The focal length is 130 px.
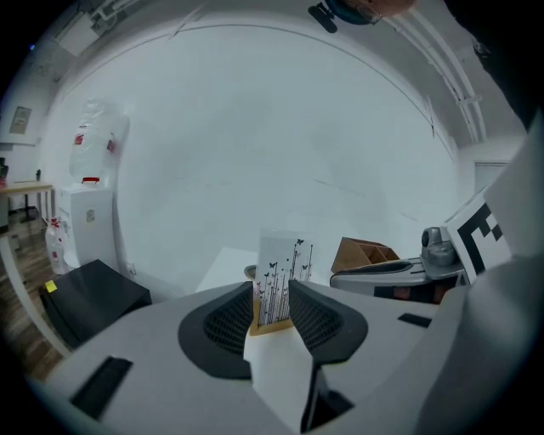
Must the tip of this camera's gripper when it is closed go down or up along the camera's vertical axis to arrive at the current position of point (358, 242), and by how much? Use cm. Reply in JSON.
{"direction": "down", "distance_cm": 2.7}

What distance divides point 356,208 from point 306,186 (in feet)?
1.060

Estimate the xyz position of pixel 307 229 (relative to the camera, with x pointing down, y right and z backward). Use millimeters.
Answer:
(58, 172, -610)

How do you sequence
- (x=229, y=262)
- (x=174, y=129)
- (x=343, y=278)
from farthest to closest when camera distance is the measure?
(x=174, y=129) > (x=229, y=262) > (x=343, y=278)

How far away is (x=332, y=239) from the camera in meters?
0.640

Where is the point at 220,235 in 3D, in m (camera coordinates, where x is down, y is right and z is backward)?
(0.083, -0.239, -0.570)

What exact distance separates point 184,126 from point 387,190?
117.8cm

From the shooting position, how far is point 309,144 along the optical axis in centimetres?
54.2

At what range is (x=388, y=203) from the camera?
0.657 metres

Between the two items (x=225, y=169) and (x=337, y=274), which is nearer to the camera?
(x=337, y=274)

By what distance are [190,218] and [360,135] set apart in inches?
39.00

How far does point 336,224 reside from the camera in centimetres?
63.0

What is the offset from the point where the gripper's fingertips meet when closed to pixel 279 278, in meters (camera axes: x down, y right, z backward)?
(0.025, 0.001, -0.047)

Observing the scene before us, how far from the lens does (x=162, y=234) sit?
0.533 metres

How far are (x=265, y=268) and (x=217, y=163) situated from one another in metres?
0.525

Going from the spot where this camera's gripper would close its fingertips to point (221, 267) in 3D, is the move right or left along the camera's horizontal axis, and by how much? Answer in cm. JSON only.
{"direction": "left", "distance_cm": 12.9}

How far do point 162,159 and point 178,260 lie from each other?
1.682 ft

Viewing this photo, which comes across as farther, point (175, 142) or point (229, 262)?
point (175, 142)

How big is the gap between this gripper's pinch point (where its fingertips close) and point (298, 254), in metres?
0.067

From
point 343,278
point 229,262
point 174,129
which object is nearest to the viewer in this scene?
point 343,278

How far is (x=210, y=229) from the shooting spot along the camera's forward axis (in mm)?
560

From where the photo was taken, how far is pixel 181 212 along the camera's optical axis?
1.736ft

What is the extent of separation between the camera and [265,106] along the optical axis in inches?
19.14

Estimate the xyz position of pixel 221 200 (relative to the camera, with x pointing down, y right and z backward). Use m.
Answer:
(-0.079, -0.223, -0.543)

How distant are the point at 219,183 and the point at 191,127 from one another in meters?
0.312

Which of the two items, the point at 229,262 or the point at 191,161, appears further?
the point at 191,161

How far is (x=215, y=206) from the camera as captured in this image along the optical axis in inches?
21.44
